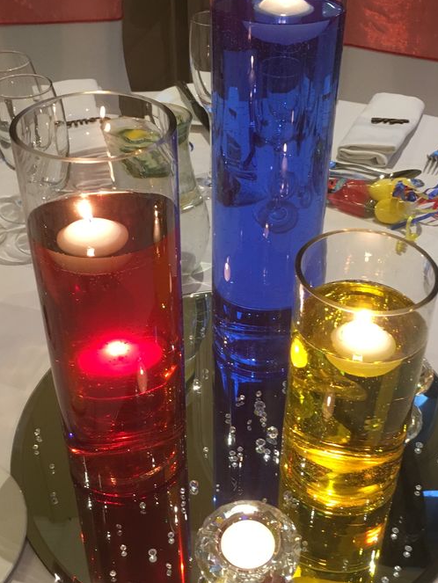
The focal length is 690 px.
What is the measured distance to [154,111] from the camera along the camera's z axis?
1.66 ft

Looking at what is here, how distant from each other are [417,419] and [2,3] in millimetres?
1342

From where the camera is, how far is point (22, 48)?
156cm

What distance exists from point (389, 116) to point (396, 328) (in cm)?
68

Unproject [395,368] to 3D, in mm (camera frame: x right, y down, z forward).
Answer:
(125, 55, 482)

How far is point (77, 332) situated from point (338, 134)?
2.30 ft

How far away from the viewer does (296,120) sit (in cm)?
56

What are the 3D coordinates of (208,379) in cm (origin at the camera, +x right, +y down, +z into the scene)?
(-1, 9, 67)

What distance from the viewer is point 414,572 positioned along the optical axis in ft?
1.64

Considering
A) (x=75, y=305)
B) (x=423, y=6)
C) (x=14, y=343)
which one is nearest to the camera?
(x=75, y=305)

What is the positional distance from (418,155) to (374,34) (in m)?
0.59

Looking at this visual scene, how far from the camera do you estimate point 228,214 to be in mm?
621

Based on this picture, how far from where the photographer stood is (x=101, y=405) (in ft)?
1.74

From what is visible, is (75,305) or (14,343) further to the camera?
(14,343)

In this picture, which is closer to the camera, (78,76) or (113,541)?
(113,541)

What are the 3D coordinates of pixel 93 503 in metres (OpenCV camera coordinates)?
(-0.10, 0.17, 0.55)

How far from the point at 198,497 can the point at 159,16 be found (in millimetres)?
2207

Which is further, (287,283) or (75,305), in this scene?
(287,283)

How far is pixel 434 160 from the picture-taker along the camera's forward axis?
3.32 feet

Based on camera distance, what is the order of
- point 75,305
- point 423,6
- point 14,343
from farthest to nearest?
point 423,6
point 14,343
point 75,305

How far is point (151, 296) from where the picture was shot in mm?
505

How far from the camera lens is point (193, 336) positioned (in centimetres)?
72
